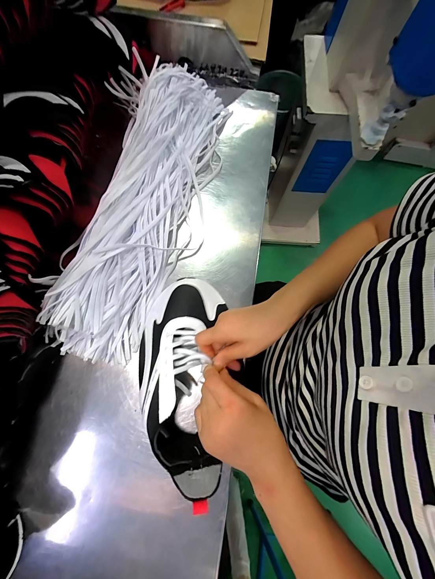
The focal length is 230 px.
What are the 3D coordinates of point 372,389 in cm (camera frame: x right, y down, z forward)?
(12.7, 8.3, 19.3)

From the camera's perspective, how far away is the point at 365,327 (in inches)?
8.36

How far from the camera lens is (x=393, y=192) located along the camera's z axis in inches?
53.37

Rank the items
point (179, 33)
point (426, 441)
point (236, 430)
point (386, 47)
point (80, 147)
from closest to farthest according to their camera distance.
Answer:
point (426, 441), point (236, 430), point (80, 147), point (179, 33), point (386, 47)

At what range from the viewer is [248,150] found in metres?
0.457

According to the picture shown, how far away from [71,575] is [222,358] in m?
0.356

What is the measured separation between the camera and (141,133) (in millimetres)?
402

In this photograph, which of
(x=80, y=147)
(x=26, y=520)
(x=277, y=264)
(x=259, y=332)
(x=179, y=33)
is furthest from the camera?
(x=277, y=264)

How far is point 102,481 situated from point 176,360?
20.6 centimetres

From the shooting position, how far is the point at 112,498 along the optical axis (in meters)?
0.328

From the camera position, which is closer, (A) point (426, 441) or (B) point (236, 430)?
(A) point (426, 441)

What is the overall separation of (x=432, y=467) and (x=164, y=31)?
0.747 metres

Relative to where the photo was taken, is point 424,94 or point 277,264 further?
point 277,264

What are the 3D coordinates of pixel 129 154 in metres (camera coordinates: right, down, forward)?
(-0.150, -0.229, 0.397)

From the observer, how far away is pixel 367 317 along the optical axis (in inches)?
8.37

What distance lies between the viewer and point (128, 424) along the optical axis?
348 mm

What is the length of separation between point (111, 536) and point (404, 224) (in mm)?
554

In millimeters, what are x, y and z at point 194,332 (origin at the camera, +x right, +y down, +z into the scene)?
(-34, 63, 342)

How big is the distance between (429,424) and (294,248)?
1.182 meters

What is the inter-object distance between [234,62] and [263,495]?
0.710 m

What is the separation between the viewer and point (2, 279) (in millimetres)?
291

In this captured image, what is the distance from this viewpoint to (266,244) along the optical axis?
4.082ft
